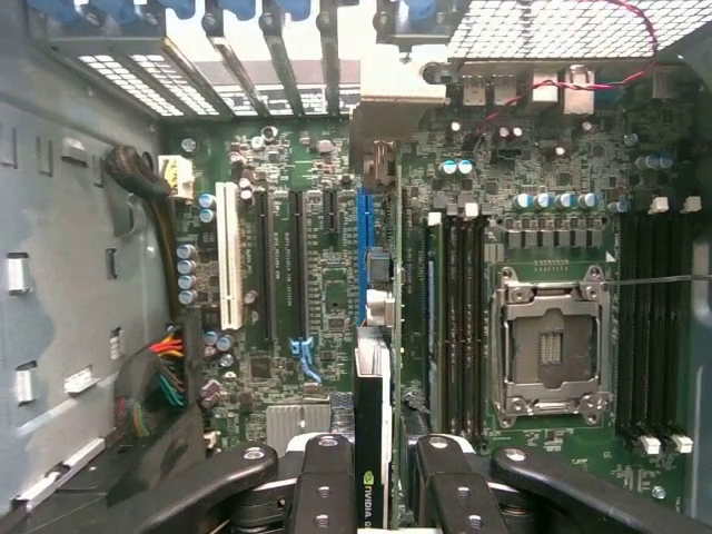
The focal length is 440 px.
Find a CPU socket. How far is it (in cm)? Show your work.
Position in the image: (550, 369)
Edges: (549, 283), (552, 414)
Span in the image = √((552 − 549)² + (414 − 283)²) = 131 px
True span ≈ 8.3 cm
Distance = focal length × true span ÷ span in the image = 440 × 8.3 ÷ 131 = 27.9 cm
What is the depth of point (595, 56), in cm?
22.8
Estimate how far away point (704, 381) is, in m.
0.269
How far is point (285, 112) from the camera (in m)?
0.254
